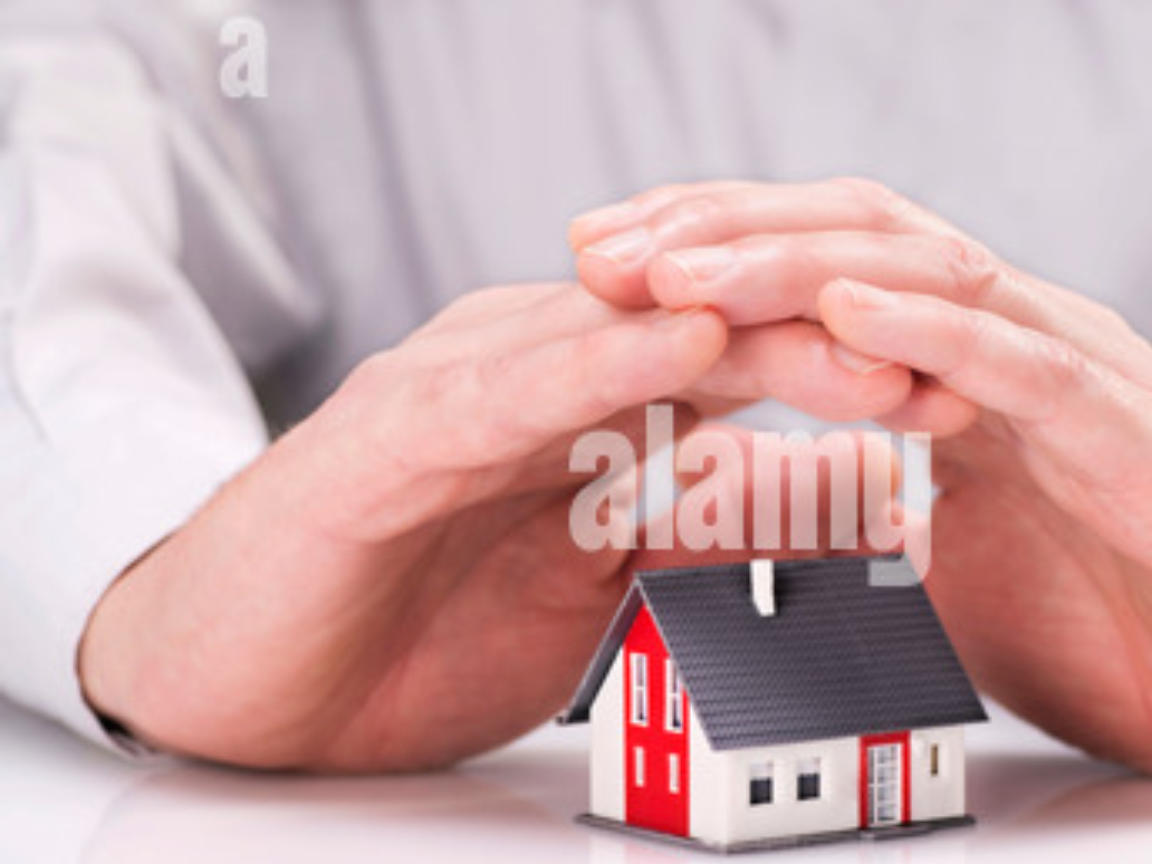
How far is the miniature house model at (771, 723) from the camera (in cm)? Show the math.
Opposite edges: (559, 715), (986, 715)
Physical size ≈ 10.2 cm
Size in pixels = 986 - 559 = 427 px
Focal length ≈ 3860 px
Depth = focal length · physical size / size in pixels = 3860 · 10.2 / 427 = 92.2 cm
